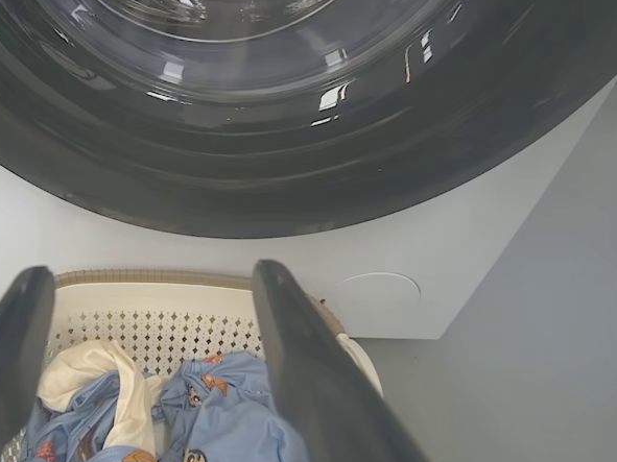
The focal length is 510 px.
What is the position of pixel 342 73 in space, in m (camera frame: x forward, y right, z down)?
(0.370, 0.023, -0.108)

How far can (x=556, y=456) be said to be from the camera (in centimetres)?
58.6

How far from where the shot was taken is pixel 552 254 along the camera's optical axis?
819mm

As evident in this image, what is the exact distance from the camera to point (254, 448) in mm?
414

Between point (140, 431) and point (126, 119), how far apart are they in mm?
232

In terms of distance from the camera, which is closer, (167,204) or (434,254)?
(167,204)

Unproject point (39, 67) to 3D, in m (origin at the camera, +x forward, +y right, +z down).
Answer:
(0.293, -0.166, -0.103)

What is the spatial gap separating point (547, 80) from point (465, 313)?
15.58 inches

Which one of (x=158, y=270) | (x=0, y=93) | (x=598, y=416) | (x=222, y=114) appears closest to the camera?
(x=0, y=93)

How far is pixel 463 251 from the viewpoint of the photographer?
20.74 inches

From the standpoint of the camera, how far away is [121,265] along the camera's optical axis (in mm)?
456

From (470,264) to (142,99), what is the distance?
34.9cm

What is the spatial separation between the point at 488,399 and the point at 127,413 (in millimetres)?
385

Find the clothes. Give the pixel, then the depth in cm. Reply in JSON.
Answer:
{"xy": [230, 458], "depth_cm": 41.2}

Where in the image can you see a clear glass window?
[86, 22]

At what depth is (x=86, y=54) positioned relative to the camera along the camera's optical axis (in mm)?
309

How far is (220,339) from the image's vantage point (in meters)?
0.510

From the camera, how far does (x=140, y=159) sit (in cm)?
34.1

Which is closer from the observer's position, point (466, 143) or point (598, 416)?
point (466, 143)
